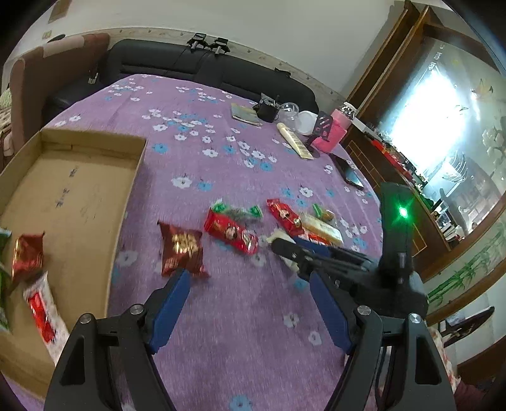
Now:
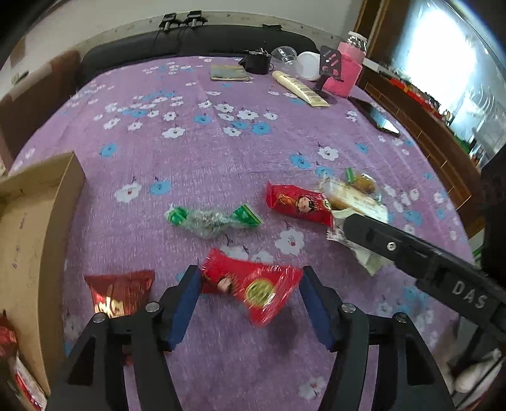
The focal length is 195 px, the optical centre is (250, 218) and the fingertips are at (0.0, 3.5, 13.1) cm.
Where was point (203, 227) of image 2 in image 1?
[236, 213]
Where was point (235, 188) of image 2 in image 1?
[250, 199]
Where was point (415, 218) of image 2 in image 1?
[360, 243]
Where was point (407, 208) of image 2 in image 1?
[356, 236]
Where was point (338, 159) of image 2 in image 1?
[311, 197]
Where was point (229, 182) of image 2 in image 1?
[246, 194]
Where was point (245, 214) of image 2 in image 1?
[256, 211]
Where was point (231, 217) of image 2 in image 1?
[249, 211]
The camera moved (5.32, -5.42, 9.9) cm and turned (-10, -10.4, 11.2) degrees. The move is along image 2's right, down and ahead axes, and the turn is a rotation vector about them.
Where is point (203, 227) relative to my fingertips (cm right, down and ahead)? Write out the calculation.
In image 1: (236, 213)
Lens distortion: small
With the camera's turn undone = (236, 213) rotated by (10, 10.4, -11.2) degrees = (267, 178)
Parallax in x = 267 − 203 = 64 px
Pixels from centre = 267 − 250 = 17 px
Depth = (focal length × move right − pixels from centre × move ahead) / parallax = (195 × 5.32 − 17 × 9.9) / 64 = (1037.4 − 168.3) / 64 = 869.1 / 64 = 13.6 cm
Right of the camera = (x − centre x) × depth / focal length = (203 − 250) × 13.6 / 195 = -3.3 cm
Down from the camera = (y − centre y) × depth / focal length = (227 − 218) × 13.6 / 195 = 0.6 cm
From the fingertips = (right, down, depth) − fingertips = (-3.3, 0.6, 13.6) − (0.0, 3.5, 13.1) = (-3.3, -2.9, 0.5) cm
Between the fingers? no
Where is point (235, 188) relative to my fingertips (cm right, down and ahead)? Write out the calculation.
In image 1: (250, 199)
Lens distortion: small
With the camera's turn undone = (250, 199) rotated by (10, 10.4, -11.2) degrees = (279, 160)
Parallax in x = 279 − 235 = 44 px
Pixels from centre = 279 − 250 = 29 px
Depth = (focal length × move right − pixels from centre × move ahead) / parallax = (195 × 5.32 − 29 × 9.9) / 44 = (1037.4 − 287.1) / 44 = 750.3 / 44 = 17.1 cm
Right of the camera = (x − centre x) × depth / focal length = (235 − 250) × 17.1 / 195 = -1.3 cm
Down from the camera = (y − centre y) × depth / focal length = (188 − 218) × 17.1 / 195 = -2.6 cm
From the fingertips = (right, down, depth) − fingertips = (-1.3, -2.6, 17.1) − (0.0, 3.5, 13.1) = (-1.3, -6.1, 4.0) cm
Between the fingers? no
